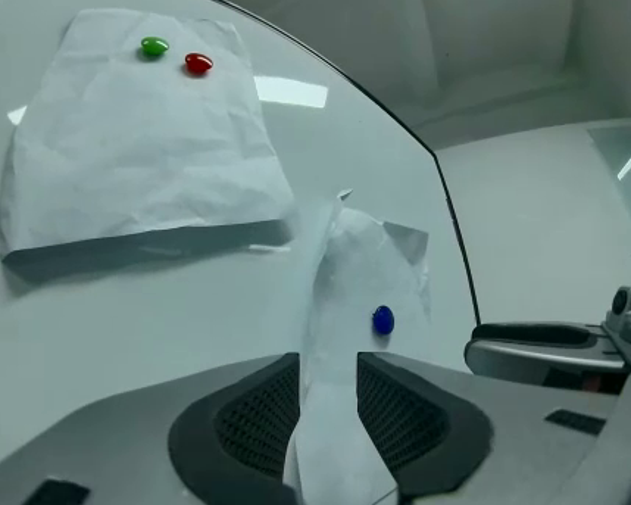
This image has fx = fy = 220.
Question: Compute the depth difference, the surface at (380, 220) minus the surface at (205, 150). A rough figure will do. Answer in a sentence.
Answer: The surface at (380, 220) is 0.12 m farther back.

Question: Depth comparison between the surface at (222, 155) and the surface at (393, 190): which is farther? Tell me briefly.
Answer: The surface at (393, 190), by depth.

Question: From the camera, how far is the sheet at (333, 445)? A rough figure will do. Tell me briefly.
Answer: About 0.14 m.

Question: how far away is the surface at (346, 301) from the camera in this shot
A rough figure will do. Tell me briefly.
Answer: About 0.19 m from the camera.

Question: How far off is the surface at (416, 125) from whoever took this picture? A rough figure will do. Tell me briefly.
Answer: 1.76 m or so.

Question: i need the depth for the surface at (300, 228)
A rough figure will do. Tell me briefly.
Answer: 0.19 m or so.

